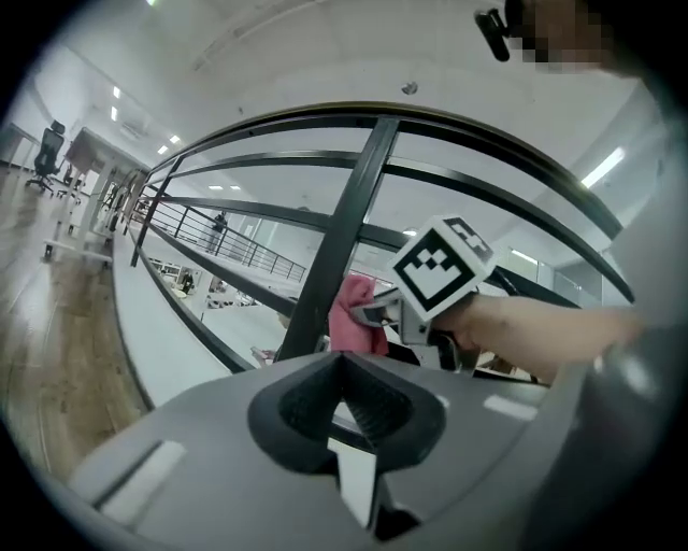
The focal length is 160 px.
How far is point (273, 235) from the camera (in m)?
5.365
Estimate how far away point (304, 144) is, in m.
3.066
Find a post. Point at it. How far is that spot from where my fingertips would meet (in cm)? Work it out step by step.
Where the fingertips would meet: pixel (351, 349), depth ≈ 11.0 cm
Post: pixel (341, 231), depth ≈ 25.7 cm
Ahead = object depth − fingertip depth = 25.7 − 11.0 = 14.7 cm
Right of the fingertips ≈ -0.7 cm
Down from the fingertips ≈ -12.3 cm
Total distance = √(ahead² + right² + down²) = √(14.7² + (-0.7)² + (-12.3)²) = 19.2 cm
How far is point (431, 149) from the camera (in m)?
2.262
